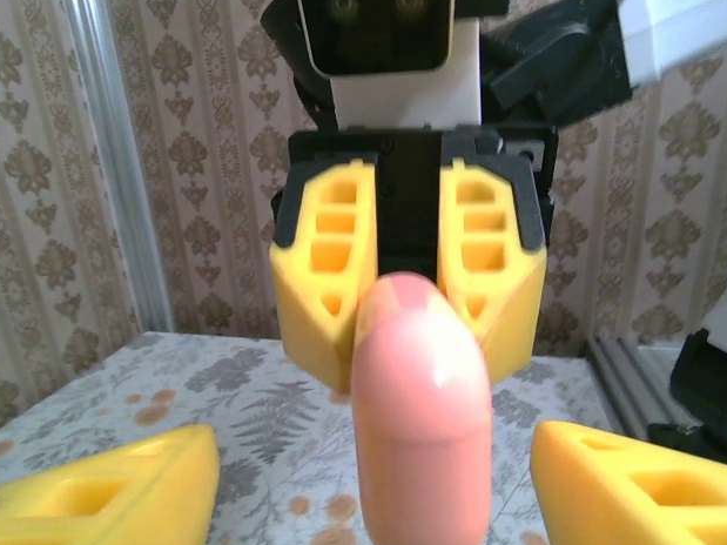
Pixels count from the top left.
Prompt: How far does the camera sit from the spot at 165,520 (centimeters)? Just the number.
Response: 7.0

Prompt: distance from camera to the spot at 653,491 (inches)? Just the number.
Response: 2.7

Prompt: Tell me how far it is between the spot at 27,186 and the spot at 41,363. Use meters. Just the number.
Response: 0.241

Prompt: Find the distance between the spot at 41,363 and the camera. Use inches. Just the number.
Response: 24.6

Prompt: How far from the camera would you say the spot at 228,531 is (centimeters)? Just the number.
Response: 39.0

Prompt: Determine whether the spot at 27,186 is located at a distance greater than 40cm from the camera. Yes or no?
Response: Yes

